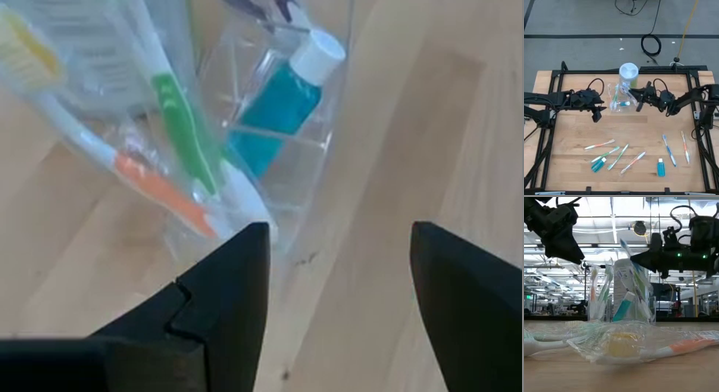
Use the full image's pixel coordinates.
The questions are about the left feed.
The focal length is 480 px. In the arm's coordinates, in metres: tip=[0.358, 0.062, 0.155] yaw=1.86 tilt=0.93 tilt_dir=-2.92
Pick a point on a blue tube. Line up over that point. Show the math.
Blue tube: pixel (280, 107)
Going straight down, the gripper lands at: (286, 363)
Offset right in the image ≈ -0.009 m
Offset up in the image ≈ 0.117 m
Image right, in the arm's axes = (cos(yaw), sin(yaw)) = (cos(1.86), sin(1.86)) = (-0.285, 0.958)
Image up, in the arm's axes = (-sin(yaw), cos(yaw)) = (-0.958, -0.285)
Move = offset right × image right + offset up × image up = -0.009 × (-0.285, 0.958) + 0.117 × (-0.958, -0.285) = (-0.110, -0.042) m
New position = tip + move = (0.358, 0.062) + (-0.110, -0.042) = (0.248, 0.020) m
Distance to move = √((-0.110)² + (-0.042)²) = 0.118 m
Lined up to begin with (within 0.02 m)? 0.118 ≥ 0.02, so no
